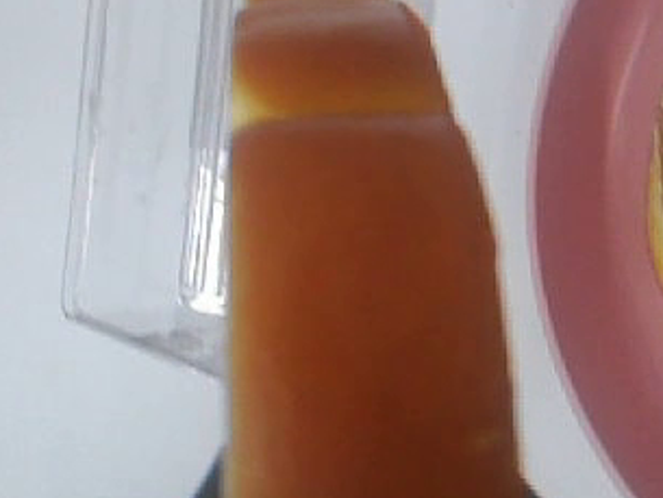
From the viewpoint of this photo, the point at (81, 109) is 44.8 cm away.
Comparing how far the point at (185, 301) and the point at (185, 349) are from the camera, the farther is the point at (185, 301).
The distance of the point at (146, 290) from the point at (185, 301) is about 2.4 cm.
